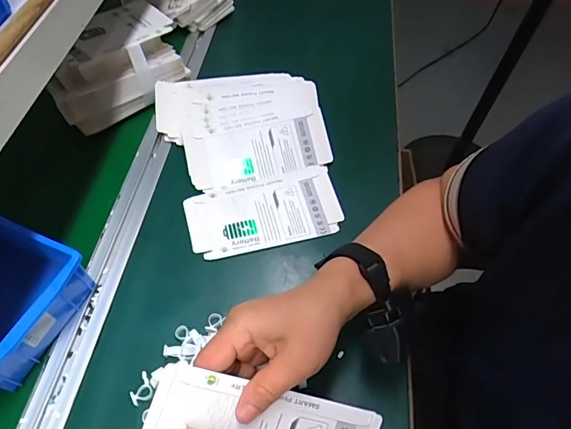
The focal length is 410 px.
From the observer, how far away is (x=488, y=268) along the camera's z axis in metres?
0.29

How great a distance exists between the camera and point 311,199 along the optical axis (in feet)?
1.57

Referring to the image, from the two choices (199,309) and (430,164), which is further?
(430,164)

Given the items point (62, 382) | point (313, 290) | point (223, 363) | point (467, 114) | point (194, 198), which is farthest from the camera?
point (467, 114)

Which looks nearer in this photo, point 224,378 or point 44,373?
point 224,378

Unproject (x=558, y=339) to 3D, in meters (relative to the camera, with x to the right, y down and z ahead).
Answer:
(0.151, 0.069, 0.236)

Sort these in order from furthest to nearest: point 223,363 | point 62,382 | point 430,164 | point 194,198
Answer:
point 430,164 > point 194,198 > point 62,382 > point 223,363

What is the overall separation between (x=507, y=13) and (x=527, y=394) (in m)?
1.13

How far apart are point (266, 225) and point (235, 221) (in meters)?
0.04

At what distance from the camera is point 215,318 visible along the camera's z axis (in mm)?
399

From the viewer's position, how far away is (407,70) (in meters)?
1.11

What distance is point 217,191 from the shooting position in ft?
1.60

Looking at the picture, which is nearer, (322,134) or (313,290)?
(313,290)

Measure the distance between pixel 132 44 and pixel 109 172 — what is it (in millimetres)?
179

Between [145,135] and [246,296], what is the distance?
27.6 centimetres

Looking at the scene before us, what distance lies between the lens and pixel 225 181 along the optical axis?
19.45 inches

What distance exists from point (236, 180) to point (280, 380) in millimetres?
273

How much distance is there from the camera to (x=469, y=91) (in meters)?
1.34

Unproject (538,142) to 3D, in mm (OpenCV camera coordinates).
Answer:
(143, -41, 241)

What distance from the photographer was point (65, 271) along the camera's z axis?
36.2 centimetres

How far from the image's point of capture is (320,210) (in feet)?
1.55

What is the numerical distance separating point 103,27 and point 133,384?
444mm

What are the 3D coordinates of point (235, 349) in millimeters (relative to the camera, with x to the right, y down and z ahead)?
(-34, 93, 280)
